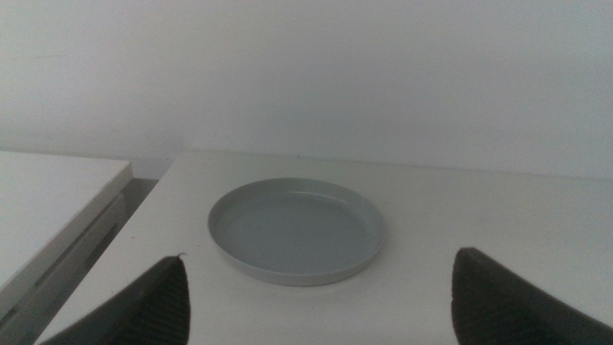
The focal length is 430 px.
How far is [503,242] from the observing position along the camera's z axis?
0.47 metres

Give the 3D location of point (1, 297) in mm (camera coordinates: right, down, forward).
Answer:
(-251, 103, 357)

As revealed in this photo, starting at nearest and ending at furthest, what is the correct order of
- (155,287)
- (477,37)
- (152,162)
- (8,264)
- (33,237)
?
(155,287), (8,264), (33,237), (477,37), (152,162)

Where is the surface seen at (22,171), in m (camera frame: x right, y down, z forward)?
(-0.361, -0.002, 0.555)

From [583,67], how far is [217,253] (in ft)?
1.70

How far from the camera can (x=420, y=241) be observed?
46.1cm

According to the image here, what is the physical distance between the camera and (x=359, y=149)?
24.95 inches

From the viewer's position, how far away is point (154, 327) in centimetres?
9.6

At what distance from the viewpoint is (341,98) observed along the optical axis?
1.968 ft

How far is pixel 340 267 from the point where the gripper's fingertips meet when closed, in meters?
0.30

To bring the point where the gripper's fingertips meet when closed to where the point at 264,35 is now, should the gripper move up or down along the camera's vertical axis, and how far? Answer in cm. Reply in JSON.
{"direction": "up", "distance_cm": 21.0}

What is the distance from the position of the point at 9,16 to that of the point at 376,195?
53.4cm

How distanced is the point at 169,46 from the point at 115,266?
0.31m

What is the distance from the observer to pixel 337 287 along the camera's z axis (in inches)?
15.28

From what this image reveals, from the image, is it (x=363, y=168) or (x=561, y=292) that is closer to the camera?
(x=561, y=292)

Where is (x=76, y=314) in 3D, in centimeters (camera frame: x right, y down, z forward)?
(-17.9, 11.1, 34.0)

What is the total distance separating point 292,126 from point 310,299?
30.6 centimetres

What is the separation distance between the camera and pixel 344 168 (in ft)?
2.04

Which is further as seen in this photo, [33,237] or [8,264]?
[33,237]

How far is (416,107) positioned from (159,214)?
1.191 ft

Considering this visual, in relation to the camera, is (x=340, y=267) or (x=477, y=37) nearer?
(x=340, y=267)

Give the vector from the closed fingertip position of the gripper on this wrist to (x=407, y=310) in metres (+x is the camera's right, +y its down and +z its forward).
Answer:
(0.081, 0.085, 0.247)

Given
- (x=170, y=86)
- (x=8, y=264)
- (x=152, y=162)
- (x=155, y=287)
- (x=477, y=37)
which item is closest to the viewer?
(x=155, y=287)

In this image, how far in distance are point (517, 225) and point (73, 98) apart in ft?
2.00

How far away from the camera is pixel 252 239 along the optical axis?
17.55 inches

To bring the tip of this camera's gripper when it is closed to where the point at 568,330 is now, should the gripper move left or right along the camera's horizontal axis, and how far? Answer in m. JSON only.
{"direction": "right", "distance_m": 0.042}

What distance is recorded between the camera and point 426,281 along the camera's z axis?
0.40 m
